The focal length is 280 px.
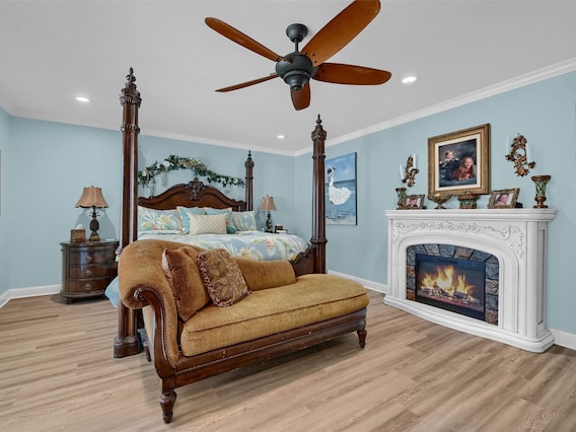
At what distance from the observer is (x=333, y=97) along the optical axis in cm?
329

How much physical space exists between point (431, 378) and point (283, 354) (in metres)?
1.09

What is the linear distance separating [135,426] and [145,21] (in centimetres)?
263

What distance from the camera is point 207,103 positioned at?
3.41m

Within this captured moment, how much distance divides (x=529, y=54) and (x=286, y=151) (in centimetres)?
410

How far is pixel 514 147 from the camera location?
9.73ft

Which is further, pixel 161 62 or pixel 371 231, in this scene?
pixel 371 231

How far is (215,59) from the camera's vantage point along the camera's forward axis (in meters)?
2.43

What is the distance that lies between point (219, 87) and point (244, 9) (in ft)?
4.01

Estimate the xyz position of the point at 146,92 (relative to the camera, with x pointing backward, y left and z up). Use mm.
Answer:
(-3087, 1624, 1410)

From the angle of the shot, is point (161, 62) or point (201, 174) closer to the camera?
point (161, 62)

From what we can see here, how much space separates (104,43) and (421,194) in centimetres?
383

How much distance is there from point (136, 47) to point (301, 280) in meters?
2.50

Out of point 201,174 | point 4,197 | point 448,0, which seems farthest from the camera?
point 201,174

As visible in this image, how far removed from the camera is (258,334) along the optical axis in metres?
1.89

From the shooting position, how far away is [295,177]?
6.15m

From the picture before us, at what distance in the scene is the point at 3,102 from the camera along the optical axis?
3265 millimetres

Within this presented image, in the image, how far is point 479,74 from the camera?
280 cm

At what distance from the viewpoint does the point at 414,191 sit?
3887mm

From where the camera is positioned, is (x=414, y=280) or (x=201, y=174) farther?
(x=201, y=174)

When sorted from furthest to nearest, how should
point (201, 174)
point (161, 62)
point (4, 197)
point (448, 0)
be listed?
point (201, 174) → point (4, 197) → point (161, 62) → point (448, 0)

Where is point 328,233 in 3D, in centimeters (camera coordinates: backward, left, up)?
(-533, -76, -34)

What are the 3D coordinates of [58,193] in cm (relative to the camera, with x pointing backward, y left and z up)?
(-384, 332, 33)
